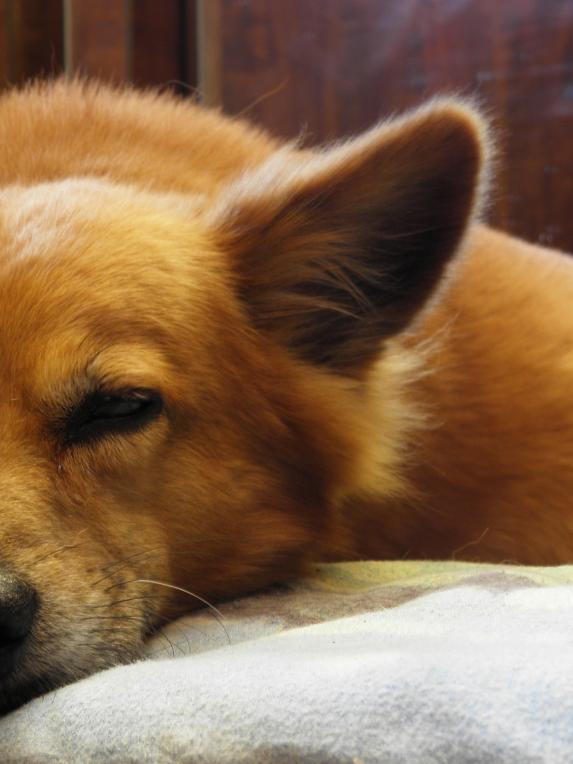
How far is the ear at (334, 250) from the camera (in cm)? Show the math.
Endpoints: (216, 232), (490, 141)
Actual size ≈ 9.0 cm
Size in pixels = √((490 - 216)² + (232 - 141)²) = 289 px
Focal length ≈ 2090 px
Depth = focal length × actual size / size in pixels = 2090 × 9.0 / 289 = 65.1 cm
